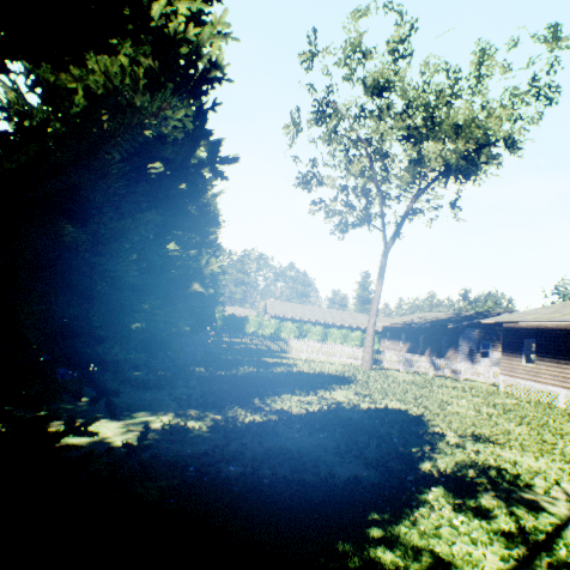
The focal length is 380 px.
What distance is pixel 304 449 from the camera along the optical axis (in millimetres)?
7106

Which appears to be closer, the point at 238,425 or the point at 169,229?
the point at 169,229

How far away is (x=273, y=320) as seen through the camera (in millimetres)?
53180

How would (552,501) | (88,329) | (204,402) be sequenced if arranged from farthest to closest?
(204,402)
(552,501)
(88,329)

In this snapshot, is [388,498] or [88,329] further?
[388,498]

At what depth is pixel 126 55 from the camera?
799cm

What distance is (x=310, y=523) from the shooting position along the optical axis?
4.30 m

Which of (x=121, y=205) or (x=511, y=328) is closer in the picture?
(x=121, y=205)

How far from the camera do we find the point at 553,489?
672 centimetres

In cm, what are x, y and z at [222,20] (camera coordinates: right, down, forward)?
(-141, -606, 881)

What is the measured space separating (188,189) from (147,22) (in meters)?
1.49

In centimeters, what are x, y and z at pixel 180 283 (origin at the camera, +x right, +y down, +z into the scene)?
(-243, -5, 927)

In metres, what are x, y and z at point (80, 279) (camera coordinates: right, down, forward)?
(-1.79, -0.05, 3.57)

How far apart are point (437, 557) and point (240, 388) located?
333 inches

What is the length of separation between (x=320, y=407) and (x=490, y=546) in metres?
6.44

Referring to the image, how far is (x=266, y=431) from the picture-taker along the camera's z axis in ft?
25.5

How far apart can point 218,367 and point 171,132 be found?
10.3 meters

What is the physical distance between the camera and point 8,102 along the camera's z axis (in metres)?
7.89

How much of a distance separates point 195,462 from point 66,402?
397cm

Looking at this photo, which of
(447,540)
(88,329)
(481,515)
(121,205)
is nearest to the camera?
(121,205)

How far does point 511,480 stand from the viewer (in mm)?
6852

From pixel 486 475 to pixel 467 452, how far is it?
52.1 inches

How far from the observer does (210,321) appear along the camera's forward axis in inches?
947
